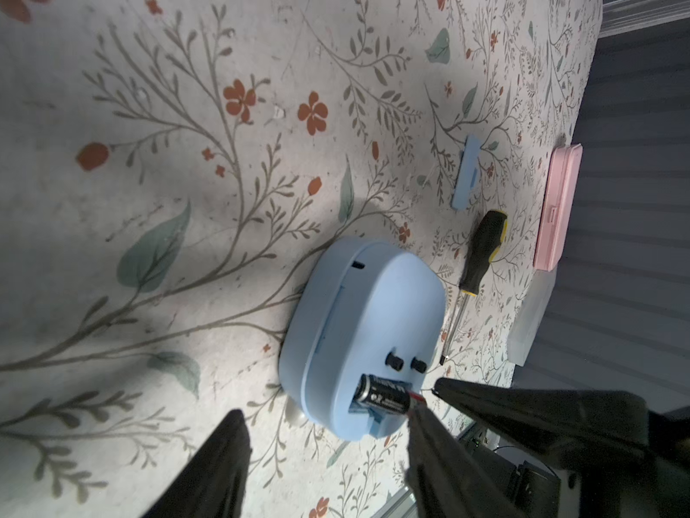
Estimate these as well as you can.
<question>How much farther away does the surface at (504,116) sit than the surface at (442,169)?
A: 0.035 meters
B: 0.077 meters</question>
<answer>B</answer>
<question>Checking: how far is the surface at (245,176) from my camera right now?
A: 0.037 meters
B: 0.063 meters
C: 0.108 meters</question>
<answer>C</answer>
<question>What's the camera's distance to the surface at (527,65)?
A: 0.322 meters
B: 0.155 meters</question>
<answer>A</answer>
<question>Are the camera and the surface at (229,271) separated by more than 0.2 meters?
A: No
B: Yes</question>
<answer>A</answer>
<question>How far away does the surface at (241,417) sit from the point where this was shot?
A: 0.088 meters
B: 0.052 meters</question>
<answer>A</answer>
